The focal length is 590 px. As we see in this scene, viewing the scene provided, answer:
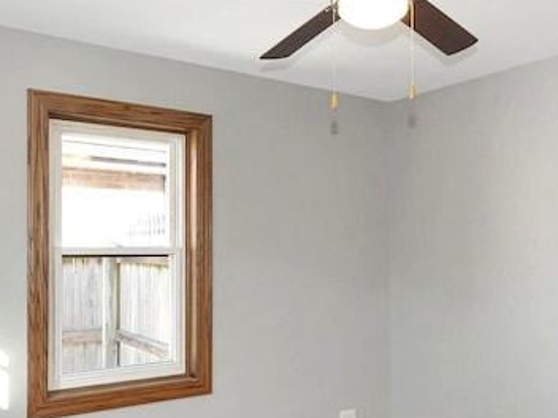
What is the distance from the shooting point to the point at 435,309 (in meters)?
4.06

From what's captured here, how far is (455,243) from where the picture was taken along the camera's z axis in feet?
12.9

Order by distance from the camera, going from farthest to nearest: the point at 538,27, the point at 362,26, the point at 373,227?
the point at 373,227 > the point at 538,27 > the point at 362,26

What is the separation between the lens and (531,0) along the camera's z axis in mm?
2701

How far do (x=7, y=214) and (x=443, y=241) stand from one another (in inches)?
107

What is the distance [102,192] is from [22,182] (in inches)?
19.2

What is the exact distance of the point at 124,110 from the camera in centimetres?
327

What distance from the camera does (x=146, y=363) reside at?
3.44m

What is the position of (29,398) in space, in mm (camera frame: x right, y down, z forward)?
(-1253, 952, 2875)

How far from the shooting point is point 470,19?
2.91 meters

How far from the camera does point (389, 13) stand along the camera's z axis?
1.75 m

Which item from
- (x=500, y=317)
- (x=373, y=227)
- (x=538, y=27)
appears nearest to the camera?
(x=538, y=27)

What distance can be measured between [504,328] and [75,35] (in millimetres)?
2970

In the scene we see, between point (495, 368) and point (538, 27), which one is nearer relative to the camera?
point (538, 27)

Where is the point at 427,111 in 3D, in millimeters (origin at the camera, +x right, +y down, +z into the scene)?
(1028, -668, 4190)

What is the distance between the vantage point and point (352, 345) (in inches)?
163

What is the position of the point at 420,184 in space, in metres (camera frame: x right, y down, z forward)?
(1.00, -0.17, 4.21)

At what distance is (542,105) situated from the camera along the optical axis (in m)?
3.47

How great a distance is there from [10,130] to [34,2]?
0.64m

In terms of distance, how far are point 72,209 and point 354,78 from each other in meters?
1.93

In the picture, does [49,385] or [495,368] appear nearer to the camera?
[49,385]

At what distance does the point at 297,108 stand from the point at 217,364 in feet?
5.73

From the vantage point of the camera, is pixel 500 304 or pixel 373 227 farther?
pixel 373 227
